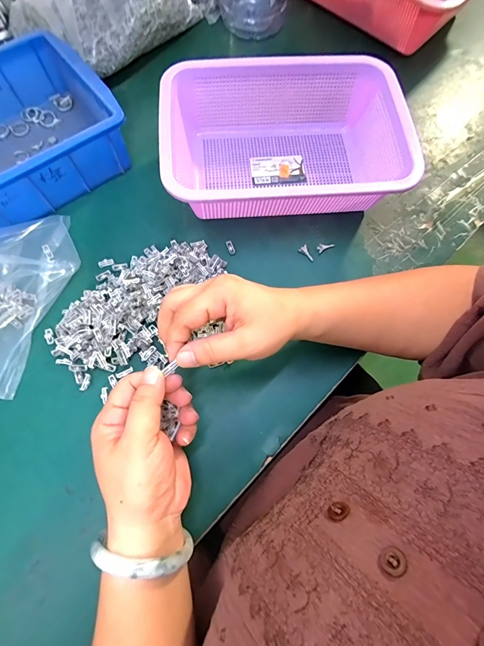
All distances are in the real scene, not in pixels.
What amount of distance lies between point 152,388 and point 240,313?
8.2cm

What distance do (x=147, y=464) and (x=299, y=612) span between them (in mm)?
114

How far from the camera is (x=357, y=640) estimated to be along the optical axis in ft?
0.478

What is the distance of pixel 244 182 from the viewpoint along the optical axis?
1.314 ft

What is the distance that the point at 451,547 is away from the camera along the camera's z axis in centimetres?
15.9

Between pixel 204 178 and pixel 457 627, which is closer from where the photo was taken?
pixel 457 627

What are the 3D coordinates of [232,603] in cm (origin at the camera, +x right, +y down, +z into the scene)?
(-0.6, 16.9, 19.2)

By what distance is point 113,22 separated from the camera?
400 mm

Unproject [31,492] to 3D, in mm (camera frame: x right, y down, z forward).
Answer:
(-187, 150, 283)

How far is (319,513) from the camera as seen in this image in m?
0.200

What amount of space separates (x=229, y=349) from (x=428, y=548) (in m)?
0.159

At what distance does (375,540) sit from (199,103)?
0.458 m

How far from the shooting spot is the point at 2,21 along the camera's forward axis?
0.431m

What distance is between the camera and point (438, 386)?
0.239 m

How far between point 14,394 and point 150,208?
0.248 metres

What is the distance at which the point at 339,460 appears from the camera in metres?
0.223

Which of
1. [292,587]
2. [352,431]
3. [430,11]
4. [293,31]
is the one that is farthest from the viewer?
[293,31]

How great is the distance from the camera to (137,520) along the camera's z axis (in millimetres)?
202

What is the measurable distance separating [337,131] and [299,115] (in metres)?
0.056

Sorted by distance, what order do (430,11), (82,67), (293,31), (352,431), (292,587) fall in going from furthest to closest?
(293,31) → (430,11) → (82,67) → (352,431) → (292,587)

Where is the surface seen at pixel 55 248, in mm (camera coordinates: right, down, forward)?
(-206, -82, 352)

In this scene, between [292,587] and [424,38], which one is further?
[424,38]

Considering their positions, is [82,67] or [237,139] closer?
[82,67]
